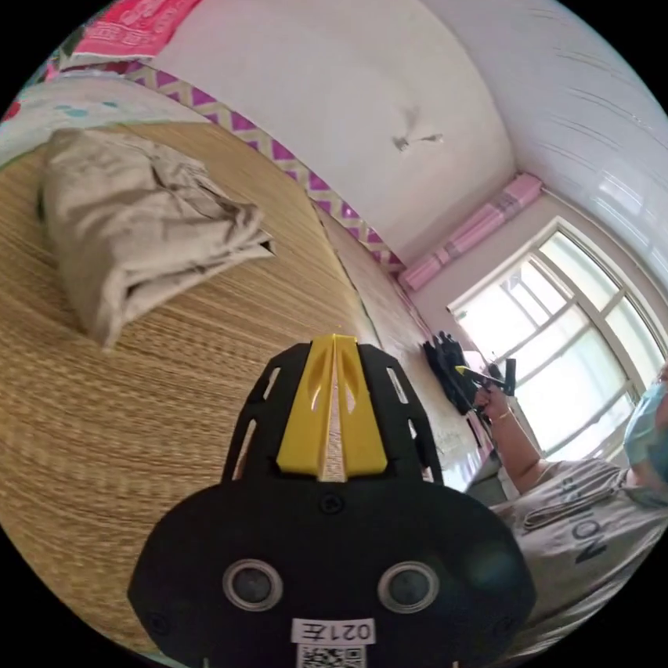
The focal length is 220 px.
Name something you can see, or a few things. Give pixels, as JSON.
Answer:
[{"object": "woven mat", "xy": [115, 391]}, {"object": "light brown pants", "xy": [135, 218]}]

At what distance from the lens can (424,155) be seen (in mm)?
2351

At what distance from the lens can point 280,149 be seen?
2034 mm

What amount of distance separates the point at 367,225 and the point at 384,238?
15.29 inches

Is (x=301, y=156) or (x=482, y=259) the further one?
(x=482, y=259)

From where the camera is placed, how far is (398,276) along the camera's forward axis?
13.033ft

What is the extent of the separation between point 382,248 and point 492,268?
185.5cm

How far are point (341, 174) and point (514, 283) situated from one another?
10.289 feet

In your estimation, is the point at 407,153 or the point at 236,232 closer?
the point at 236,232

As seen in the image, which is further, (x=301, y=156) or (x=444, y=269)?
(x=444, y=269)

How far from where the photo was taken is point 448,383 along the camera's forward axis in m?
1.550

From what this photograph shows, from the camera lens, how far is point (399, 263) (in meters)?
3.819

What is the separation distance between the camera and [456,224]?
3.303m

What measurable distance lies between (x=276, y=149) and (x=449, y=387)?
3.055 metres

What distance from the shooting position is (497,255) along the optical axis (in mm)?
2839

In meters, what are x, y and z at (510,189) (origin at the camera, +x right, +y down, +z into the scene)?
(3.005, -2.474, 2.544)

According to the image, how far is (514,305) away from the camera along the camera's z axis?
2749 millimetres

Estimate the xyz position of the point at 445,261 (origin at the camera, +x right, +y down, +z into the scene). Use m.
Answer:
(1.874, -1.219, 3.343)
